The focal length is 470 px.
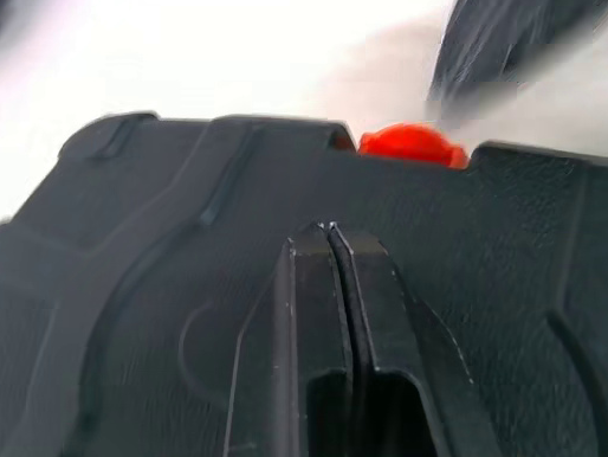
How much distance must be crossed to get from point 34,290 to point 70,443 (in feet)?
0.151

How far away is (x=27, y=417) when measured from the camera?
0.343 feet

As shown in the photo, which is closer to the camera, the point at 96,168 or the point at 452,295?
the point at 452,295

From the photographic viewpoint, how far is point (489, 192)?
107mm

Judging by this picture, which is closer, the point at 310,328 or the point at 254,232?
the point at 310,328

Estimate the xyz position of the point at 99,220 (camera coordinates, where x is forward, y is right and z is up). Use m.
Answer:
(0.134, -0.059, 0.002)

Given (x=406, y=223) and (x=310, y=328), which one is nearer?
(x=310, y=328)

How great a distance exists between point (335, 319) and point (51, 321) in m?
0.088

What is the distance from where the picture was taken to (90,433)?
9.8 cm

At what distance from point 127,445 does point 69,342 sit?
0.101 ft

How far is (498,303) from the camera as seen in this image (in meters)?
0.092

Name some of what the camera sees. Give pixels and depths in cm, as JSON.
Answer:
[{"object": "orange latch", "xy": [411, 146], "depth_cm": 13.2}]

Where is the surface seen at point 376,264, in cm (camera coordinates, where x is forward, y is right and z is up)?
(8.0, 1.2, -0.6)

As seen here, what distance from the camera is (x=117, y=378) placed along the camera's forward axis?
10.4 centimetres

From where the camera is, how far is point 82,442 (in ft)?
0.321

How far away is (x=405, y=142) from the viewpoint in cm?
13.2

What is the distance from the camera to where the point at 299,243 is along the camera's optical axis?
83mm

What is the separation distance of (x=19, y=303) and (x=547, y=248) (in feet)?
0.432
